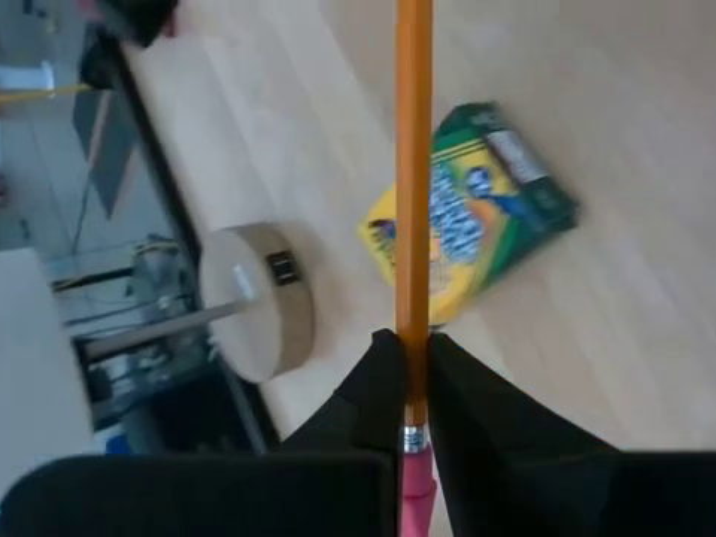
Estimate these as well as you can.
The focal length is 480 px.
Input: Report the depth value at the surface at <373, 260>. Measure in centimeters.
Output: The surface at <373, 260> sits about 32.8 centimeters away.
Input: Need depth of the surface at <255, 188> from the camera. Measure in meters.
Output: Looks like 0.424 meters.
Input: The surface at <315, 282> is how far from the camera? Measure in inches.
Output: Estimated at 15.1 inches.
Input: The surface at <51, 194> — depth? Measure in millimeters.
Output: I'd estimate 4166 millimeters.
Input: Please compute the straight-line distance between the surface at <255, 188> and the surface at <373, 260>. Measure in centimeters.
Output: 15.3 centimeters
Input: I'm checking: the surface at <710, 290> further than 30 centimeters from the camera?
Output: No
